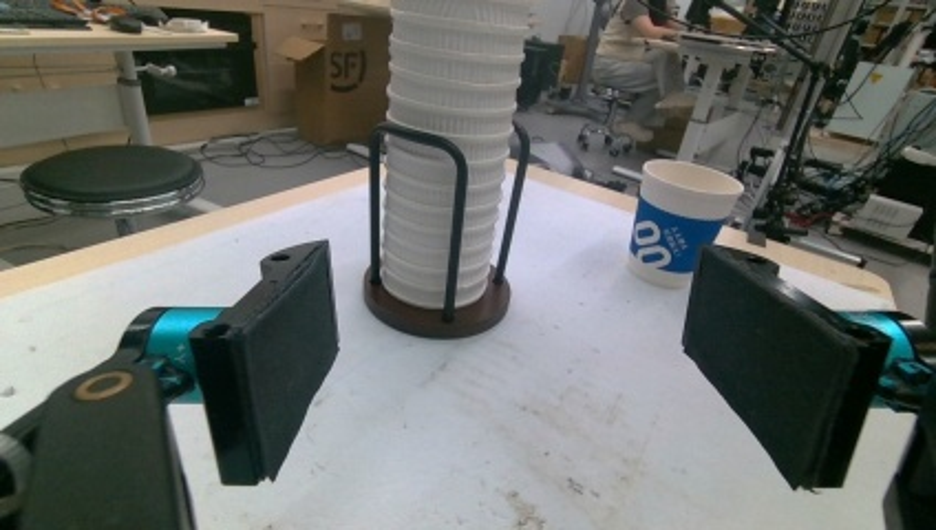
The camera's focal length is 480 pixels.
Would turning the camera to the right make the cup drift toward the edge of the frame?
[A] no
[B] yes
A
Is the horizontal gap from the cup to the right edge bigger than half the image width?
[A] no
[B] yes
A
